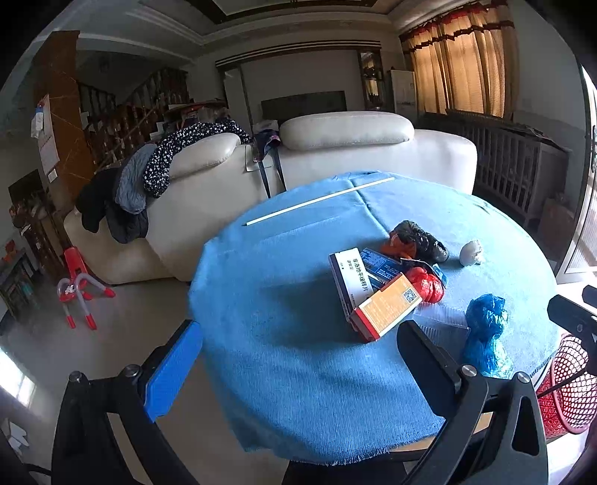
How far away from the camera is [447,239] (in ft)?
1.419

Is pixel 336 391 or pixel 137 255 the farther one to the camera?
pixel 137 255

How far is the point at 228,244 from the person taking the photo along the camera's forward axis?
0.545 meters

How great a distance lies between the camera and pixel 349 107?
149.07 inches

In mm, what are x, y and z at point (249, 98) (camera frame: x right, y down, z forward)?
(-963, -3127, 3682)

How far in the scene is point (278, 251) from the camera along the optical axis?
19.29 inches

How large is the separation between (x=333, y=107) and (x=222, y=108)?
6.918ft

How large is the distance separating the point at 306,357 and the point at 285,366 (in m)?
0.029

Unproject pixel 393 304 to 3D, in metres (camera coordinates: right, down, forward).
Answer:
(0.114, 0.057, 0.252)

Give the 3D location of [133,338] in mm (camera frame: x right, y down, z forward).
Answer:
(-992, 495, 1057)

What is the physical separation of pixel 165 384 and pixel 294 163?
0.857 metres

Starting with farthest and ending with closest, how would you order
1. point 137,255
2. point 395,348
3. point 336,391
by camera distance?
point 137,255 > point 395,348 > point 336,391

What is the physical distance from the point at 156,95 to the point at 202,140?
10.961 feet

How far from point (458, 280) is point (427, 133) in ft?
2.488

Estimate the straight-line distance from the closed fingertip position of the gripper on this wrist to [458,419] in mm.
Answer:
102

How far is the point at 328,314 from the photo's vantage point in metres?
0.330

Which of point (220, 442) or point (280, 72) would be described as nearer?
point (220, 442)

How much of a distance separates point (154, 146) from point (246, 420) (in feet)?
3.456

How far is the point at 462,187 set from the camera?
80.2cm

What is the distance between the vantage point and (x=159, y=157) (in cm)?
73.5

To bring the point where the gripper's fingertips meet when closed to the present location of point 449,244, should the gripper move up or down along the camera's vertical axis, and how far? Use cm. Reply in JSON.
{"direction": "up", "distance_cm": 5.9}

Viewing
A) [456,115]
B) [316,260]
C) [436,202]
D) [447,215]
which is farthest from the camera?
[456,115]

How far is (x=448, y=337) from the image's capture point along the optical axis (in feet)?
0.834

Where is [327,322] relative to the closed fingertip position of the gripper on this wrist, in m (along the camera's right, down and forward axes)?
(0.042, 0.060, 0.188)

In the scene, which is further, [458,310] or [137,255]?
[137,255]

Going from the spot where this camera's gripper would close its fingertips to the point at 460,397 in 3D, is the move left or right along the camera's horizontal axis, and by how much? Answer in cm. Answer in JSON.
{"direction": "right", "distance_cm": 5.3}

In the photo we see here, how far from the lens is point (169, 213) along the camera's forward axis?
0.934 metres
